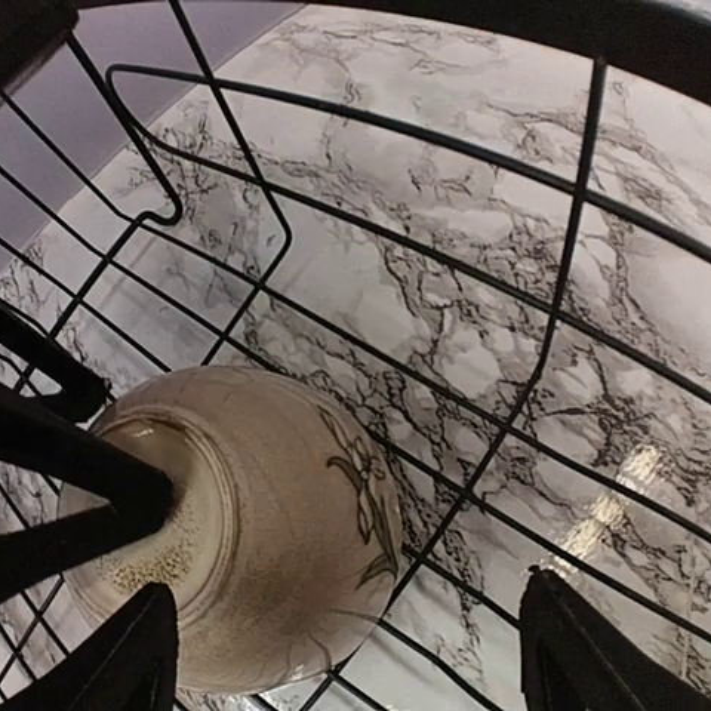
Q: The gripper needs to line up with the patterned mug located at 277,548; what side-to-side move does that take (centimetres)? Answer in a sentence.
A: The arm's lateral step to align the jaws with the patterned mug located at 277,548 is 1.6 cm to the left.
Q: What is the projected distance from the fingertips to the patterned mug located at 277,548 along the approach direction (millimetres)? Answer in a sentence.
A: Depth-wise, along the approach, the patterned mug located at 277,548 lies in front of the fingers by 23 mm.
